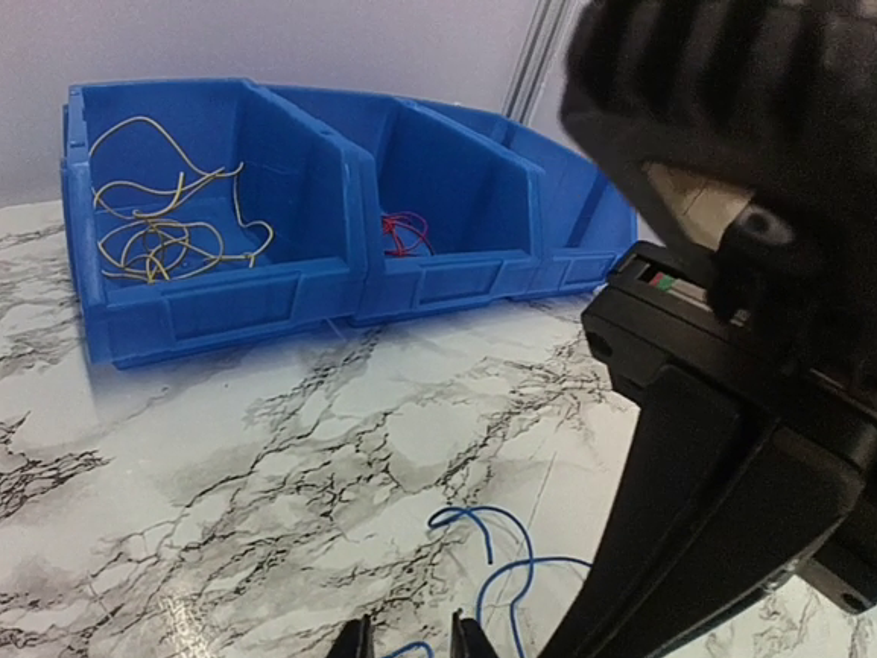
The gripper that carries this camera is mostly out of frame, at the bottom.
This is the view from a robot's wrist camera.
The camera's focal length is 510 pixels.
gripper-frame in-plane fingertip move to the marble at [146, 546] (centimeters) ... left 11, down 5
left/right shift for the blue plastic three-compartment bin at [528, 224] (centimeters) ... right 9
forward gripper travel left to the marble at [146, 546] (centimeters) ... 8
